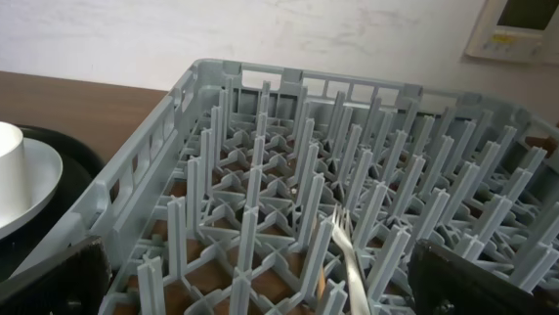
Could you tell me how far to the left or right the plate seen at <44, 164> is from the fingers? Tell me briefly. Best guess: 24.6 centimeters to the left.
Where does the fork seen at <340, 216> sit, left or right, with respect to the gripper? Tell me briefly. Pretty sure it's right.
Would a 10 centimeters advance of the TCP along its approach vector fall short of the plate seen at <44, 164>? yes
After a 10 centimeters push forward along its pointing axis, is the end effector still shy of the fork seen at <340, 216>? yes
